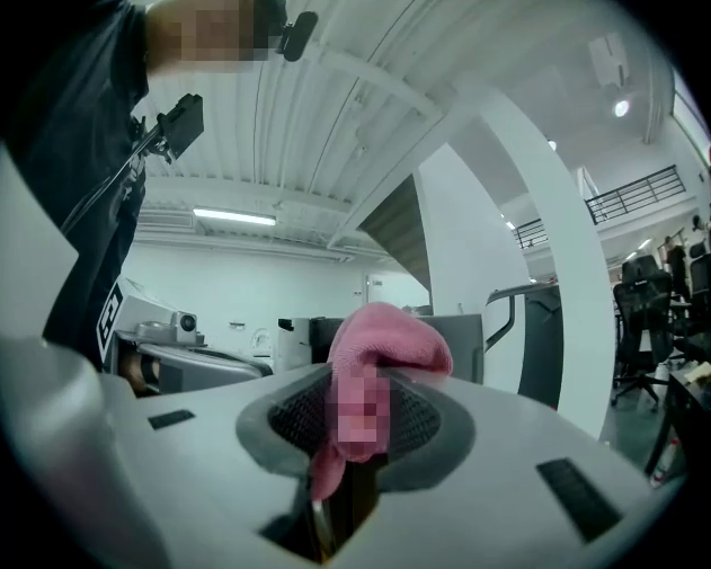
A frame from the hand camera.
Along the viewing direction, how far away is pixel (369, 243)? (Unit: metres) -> Around 3.48 m.
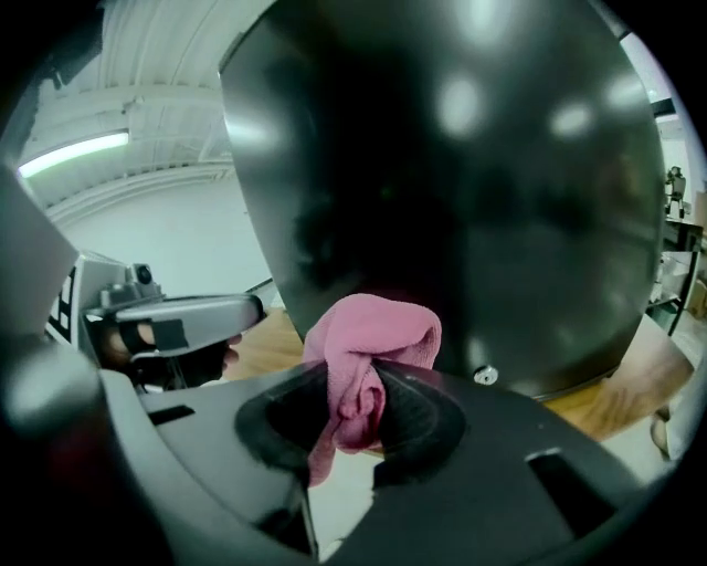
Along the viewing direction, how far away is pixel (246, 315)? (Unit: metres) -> Around 0.10 m.
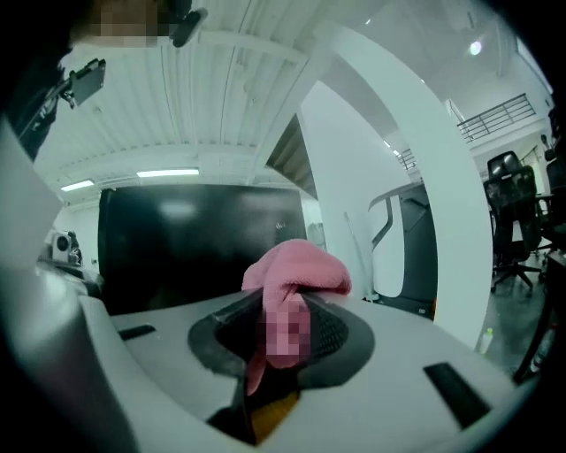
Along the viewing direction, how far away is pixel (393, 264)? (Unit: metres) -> Around 0.82 m.
